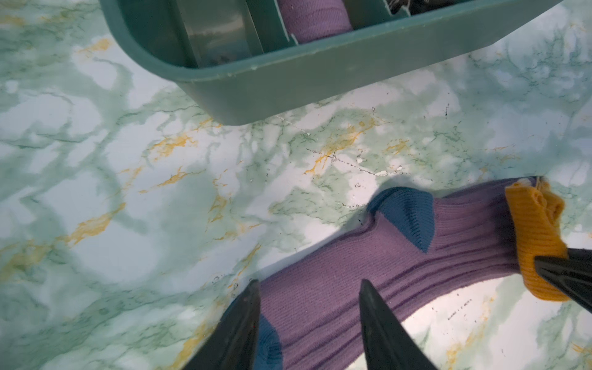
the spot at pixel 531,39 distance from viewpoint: 22.5 cm
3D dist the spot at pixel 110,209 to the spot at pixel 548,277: 29.4 cm
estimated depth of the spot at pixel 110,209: 13.8 cm
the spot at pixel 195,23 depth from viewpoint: 15.9 cm
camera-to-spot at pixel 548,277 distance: 13.6 cm
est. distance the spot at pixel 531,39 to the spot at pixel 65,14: 42.5 cm
